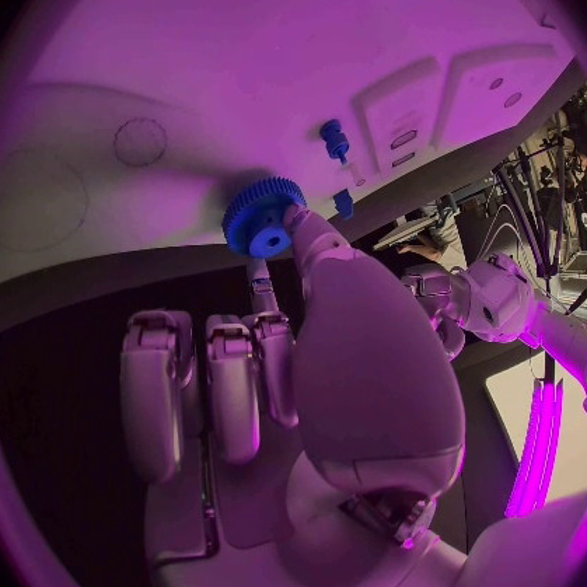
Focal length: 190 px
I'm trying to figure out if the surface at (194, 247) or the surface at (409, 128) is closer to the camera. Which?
The surface at (409, 128)
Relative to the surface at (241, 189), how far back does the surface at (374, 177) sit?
About 2.3 inches
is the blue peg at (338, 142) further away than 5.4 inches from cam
No
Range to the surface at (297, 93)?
About 2.7 inches
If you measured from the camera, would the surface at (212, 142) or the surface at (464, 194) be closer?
The surface at (212, 142)
